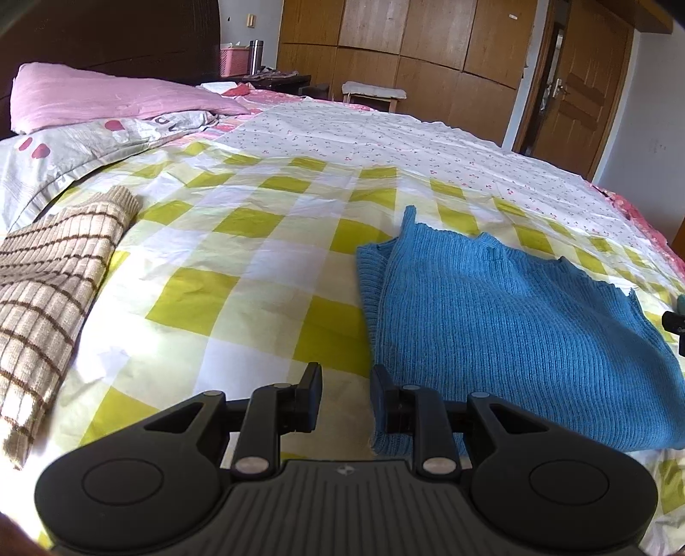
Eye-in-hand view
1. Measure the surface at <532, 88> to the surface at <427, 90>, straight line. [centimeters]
107.6
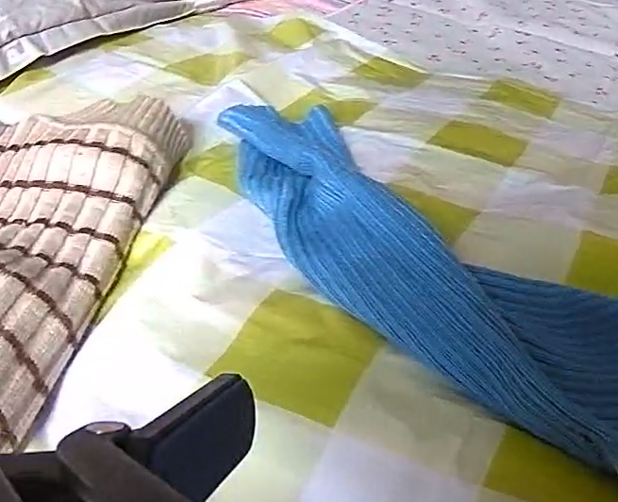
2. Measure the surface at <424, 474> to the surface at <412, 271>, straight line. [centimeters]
8.1
